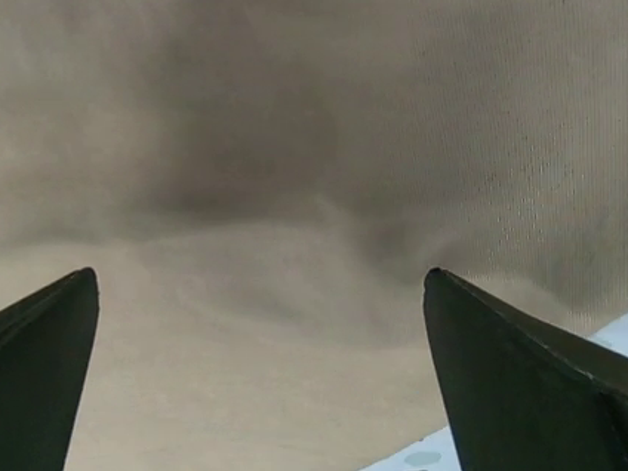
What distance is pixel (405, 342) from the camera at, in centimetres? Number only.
19.0
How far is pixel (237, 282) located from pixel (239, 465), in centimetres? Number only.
12.3
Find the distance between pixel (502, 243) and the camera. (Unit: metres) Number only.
0.158
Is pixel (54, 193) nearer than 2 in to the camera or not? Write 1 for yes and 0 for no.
0
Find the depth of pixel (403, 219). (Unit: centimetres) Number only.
15.3
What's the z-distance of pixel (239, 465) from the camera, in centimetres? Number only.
25.8
